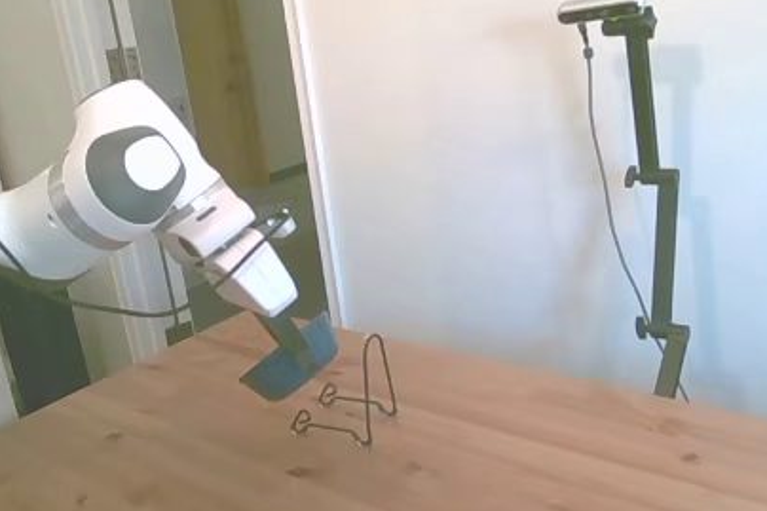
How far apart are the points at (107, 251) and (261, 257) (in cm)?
13.6
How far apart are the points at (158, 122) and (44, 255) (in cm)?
16.1
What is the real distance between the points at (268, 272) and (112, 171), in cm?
16.6
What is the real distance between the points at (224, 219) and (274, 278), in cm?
7.1
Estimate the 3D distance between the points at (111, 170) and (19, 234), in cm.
11.2
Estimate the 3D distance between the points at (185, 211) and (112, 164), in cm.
11.0
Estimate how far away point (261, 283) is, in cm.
68.8
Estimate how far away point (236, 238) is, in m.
0.70
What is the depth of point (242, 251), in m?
0.69
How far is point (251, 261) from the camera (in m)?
0.69
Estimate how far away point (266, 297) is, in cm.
68.9
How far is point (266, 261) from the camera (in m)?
0.69
